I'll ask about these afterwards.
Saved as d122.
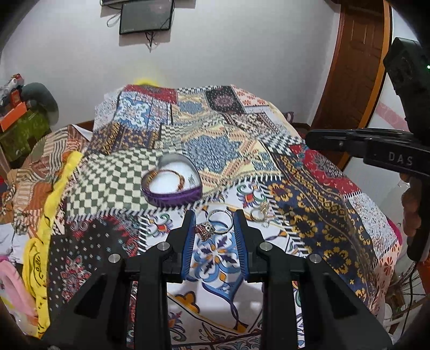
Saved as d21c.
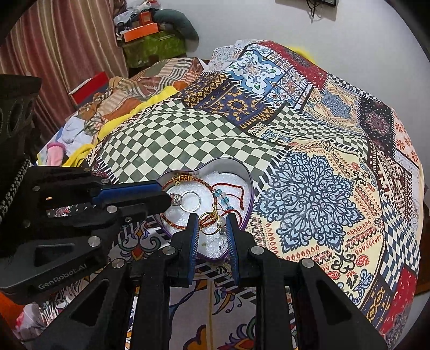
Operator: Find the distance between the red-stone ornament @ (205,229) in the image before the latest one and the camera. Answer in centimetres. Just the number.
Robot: 21.3
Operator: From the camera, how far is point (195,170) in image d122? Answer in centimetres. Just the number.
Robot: 27.9
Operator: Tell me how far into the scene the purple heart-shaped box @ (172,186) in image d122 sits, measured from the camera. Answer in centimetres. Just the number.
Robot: 26.1
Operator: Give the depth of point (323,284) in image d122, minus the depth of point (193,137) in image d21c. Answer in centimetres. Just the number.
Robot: -18.4
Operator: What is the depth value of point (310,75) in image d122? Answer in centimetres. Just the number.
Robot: 150.8
